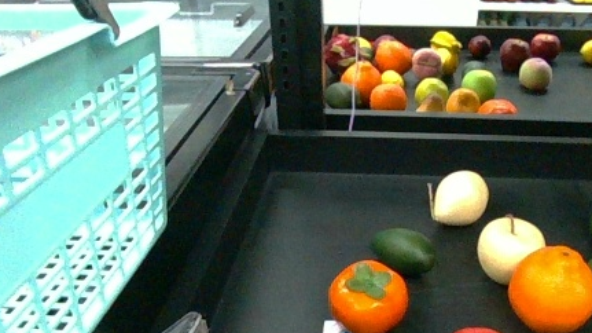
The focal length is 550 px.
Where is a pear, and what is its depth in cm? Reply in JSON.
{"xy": [460, 198], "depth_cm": 78.5}
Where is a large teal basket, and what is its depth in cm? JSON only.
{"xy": [51, 161], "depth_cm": 30.3}
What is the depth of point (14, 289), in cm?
27.9
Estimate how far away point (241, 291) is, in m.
0.681
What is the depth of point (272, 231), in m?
0.786
